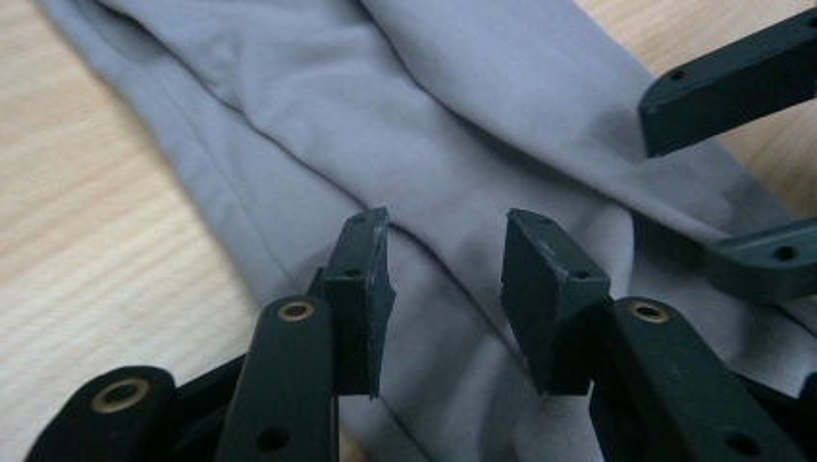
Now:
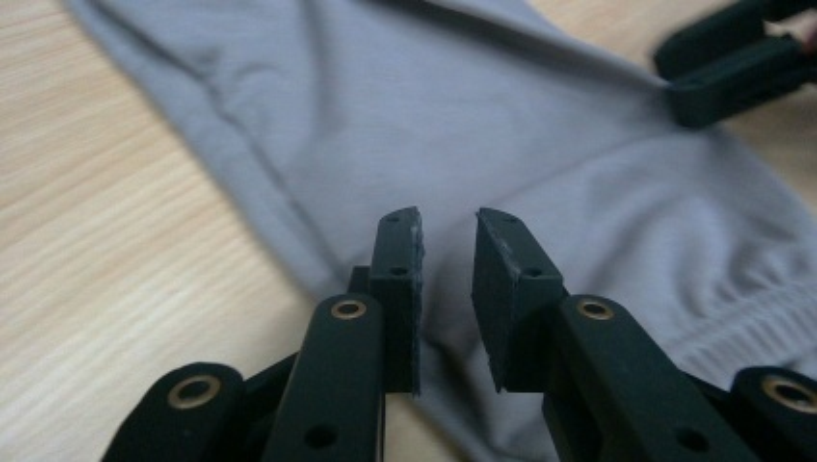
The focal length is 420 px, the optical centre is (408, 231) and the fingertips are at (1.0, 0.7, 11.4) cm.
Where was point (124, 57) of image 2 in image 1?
[104, 67]
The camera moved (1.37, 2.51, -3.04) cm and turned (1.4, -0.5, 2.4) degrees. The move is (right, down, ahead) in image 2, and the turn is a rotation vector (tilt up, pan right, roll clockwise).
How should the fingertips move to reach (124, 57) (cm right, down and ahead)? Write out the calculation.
Same point in image 1: (104, 67)
Lens distortion: small
With the camera's turn undone = (104, 67) rotated by (-1.4, 0.5, -2.4) degrees = (106, 92)
Shift in y = 92 - 57 = 35 px
Pixels from centre = 92 - 231 = -139 px
Depth = (focal length * move down - pixels from centre * move ahead) / shift = (420 * 2.51 - (-139) * (-3.04)) / 35 = (1054.2 - 422.56) / 35 = 631.64 / 35 = 18.0 cm
Right of the camera: about -12.4 cm
Down from the camera: about -7.5 cm
Offset = (right, down, depth) - fingertips = (-12.4, -7.5, 18.0) - (1.0, 0.7, 11.4) = (-13.4, -8.2, 6.6) cm
Between the fingers? no
